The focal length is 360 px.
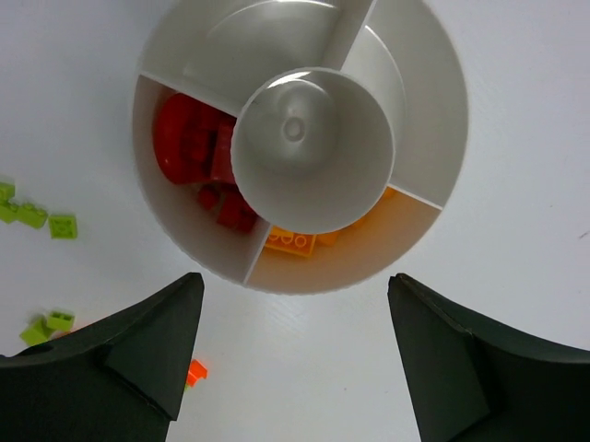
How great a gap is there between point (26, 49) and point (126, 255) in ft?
0.46

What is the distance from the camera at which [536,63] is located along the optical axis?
0.25 meters

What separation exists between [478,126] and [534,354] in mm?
231

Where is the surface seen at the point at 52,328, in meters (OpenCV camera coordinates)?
(-0.190, 0.078, 0.272)

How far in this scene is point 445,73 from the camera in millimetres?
163

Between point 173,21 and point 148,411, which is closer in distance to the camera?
point 148,411

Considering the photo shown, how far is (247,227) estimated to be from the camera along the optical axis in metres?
0.22

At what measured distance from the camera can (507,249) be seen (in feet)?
0.98

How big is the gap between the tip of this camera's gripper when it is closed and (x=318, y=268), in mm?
55

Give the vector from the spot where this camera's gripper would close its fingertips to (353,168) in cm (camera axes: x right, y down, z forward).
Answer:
(2.7, -4.8, 1.9)

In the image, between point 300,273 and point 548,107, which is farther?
point 548,107

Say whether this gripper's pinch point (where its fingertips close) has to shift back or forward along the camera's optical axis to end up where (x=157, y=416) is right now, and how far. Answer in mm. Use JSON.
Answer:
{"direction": "back", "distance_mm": 49}

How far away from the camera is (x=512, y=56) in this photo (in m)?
0.24

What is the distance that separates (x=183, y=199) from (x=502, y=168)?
0.23 m

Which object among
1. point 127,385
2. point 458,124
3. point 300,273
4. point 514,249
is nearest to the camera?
point 127,385

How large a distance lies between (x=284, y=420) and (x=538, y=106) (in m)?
0.34

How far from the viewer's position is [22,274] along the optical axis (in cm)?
26.1

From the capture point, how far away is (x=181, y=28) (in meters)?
0.16

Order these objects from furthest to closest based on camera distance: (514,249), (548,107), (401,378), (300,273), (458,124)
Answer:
(401,378), (514,249), (548,107), (300,273), (458,124)

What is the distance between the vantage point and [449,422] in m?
0.09

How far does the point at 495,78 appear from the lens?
24.7 cm

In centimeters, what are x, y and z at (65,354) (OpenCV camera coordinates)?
(-4.5, 2.5, 6.9)

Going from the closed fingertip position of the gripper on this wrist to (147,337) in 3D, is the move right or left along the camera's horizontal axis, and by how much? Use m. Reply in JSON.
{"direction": "left", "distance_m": 0.037}

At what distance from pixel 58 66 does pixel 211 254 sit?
0.504 feet

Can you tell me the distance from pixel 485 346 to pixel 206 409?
12.36 inches

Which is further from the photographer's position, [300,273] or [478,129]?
[478,129]

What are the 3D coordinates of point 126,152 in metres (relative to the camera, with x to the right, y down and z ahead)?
(-0.115, -0.048, 0.238)
